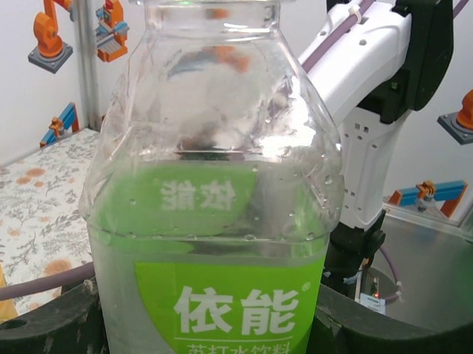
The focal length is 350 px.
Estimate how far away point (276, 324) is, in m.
0.077
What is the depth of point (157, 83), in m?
0.073
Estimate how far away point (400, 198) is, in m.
0.818
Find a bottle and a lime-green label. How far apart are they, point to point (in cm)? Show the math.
Bottle: at (212, 193), depth ≈ 6.6 cm
Lime-green label: at (236, 321), depth ≈ 7.6 cm
Difference in the image plane ≈ 2.8 cm
Depth difference = 7.6 − 6.6 = 1.0 cm
Straight-line distance = √(difference in the image plane² + depth difference²) = √(2.8² + 1.0²) = 3.0 cm
